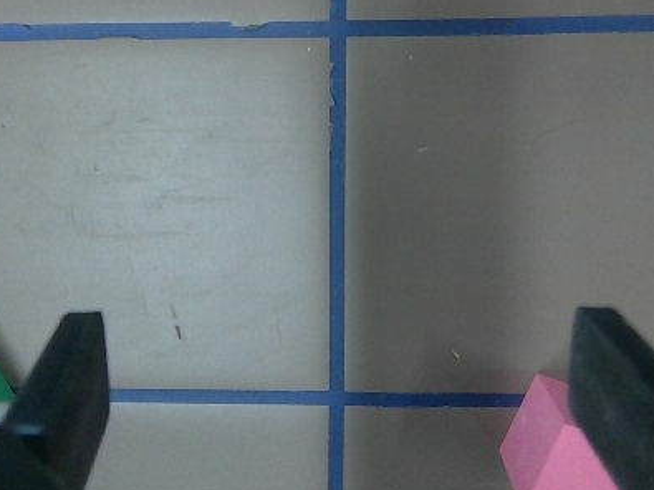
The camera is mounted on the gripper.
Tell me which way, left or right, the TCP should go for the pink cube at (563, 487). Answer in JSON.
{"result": "right"}
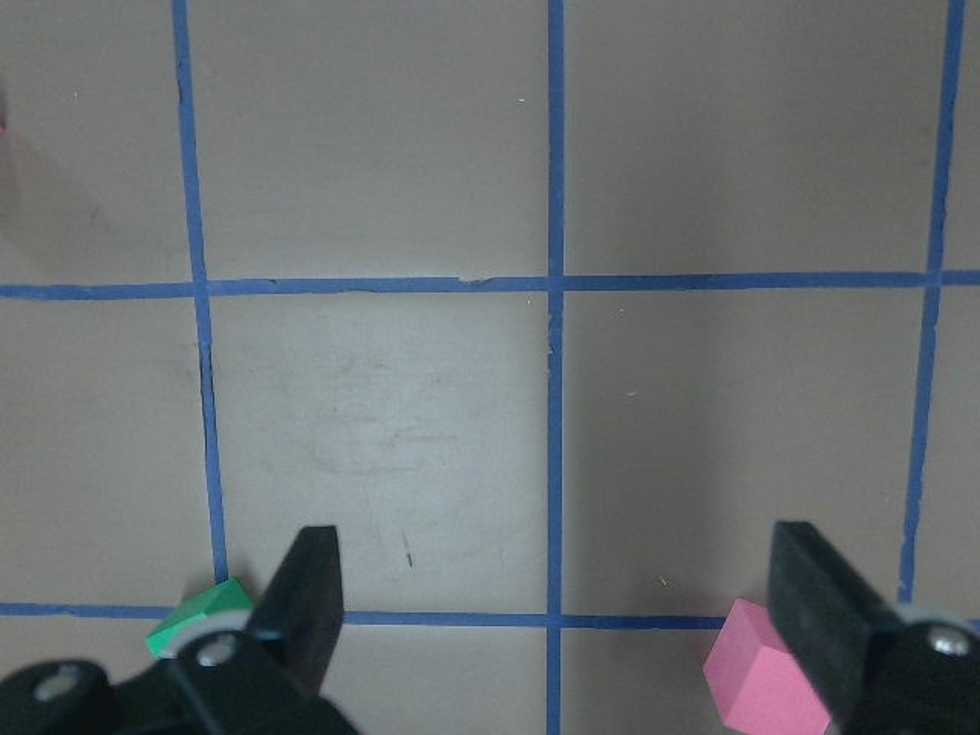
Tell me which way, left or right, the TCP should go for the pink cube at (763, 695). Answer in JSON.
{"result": "right"}
